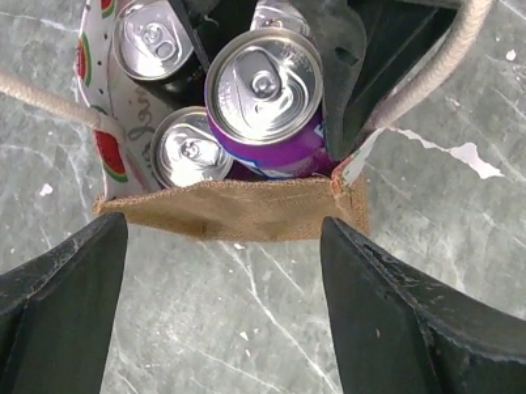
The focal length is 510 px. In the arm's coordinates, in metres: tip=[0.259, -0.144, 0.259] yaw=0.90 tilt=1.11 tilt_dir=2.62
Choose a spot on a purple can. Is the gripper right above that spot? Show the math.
Purple can: pixel (264, 75)
Going straight down, the gripper lands at: (331, 257)
Error right in the picture ≈ -0.004 m
Error up in the picture ≈ 0.071 m
Picture right, in the arm's axes = (cos(yaw), sin(yaw)) = (cos(0.90), sin(0.90)) = (0.622, 0.783)
Picture up, in the arm's axes = (-sin(yaw), cos(yaw)) = (-0.783, 0.622)
Move = error right × picture right + error up × picture up = -0.004 × (0.622, 0.783) + 0.071 × (-0.783, 0.622) = (-0.058, 0.041) m
Target = tip + move = (0.259, -0.144) + (-0.058, 0.041) = (0.201, -0.103) m
Length of the move = √((-0.058)² + 0.041²) = 0.071 m
Lined up (within 0.02 m)? 0.071 ≥ 0.02, so no
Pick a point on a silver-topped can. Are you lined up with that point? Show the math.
Silver-topped can: pixel (152, 45)
Going straight down, the gripper lands at: (331, 257)
Error right in the picture ≈ -0.079 m
Error up in the picture ≈ 0.114 m
Picture right, in the arm's axes = (cos(yaw), sin(yaw)) = (cos(0.90), sin(0.90)) = (0.622, 0.783)
Picture up, in the arm's axes = (-sin(yaw), cos(yaw)) = (-0.783, 0.622)
Move = error right × picture right + error up × picture up = -0.079 × (0.622, 0.783) + 0.114 × (-0.783, 0.622) = (-0.138, 0.009) m
Target = tip + move = (0.259, -0.144) + (-0.138, 0.009) = (0.121, -0.135) m
Length of the move = √((-0.138)² + 0.009²) = 0.138 m
Lined up (within 0.02 m)? 0.138 ≥ 0.02, so no
